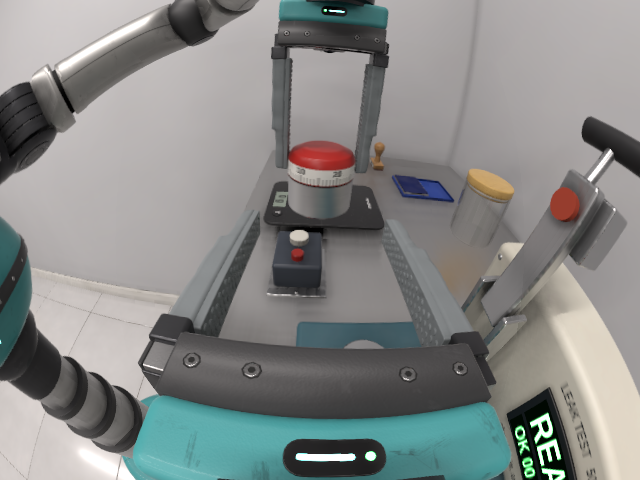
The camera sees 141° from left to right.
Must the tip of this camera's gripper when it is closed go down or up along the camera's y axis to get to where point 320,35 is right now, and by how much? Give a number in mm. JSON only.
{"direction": "up", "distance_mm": 141}

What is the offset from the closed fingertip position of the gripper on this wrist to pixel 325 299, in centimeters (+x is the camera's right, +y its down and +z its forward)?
(0.6, 8.8, 17.2)

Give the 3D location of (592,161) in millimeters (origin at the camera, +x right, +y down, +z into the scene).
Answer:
(485, -140, 264)

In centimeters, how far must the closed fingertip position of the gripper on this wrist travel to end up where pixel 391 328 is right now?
14.6

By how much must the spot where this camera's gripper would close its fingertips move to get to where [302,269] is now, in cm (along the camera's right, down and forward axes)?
(-2.3, 4.6, 15.6)

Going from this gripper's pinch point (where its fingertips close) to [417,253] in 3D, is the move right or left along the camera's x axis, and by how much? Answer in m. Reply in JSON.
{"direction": "right", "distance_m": 0.048}

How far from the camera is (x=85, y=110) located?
644mm

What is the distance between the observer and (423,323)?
3.73 inches

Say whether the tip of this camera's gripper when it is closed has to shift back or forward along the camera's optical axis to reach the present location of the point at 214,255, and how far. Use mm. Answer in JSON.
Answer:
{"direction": "back", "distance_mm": 57}

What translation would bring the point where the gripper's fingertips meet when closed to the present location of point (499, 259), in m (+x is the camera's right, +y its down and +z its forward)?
(0.156, 0.026, 0.022)

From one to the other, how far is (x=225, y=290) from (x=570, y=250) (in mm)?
179

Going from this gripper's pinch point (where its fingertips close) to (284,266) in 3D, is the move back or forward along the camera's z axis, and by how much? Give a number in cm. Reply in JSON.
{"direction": "forward", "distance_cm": 15.4}

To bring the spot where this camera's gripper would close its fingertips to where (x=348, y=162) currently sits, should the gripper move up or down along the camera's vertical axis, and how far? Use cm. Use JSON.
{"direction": "up", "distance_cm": 5.7}

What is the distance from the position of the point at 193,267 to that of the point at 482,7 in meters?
1.567

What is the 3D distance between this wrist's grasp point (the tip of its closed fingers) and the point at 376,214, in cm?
33.6

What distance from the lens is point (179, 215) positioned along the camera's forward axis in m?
0.971

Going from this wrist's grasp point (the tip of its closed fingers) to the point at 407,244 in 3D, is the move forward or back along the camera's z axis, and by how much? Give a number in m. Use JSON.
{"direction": "back", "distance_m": 0.033}

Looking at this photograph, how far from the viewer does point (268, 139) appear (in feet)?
2.613

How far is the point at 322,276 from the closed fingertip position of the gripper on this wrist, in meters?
0.209

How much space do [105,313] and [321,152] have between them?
1.751m
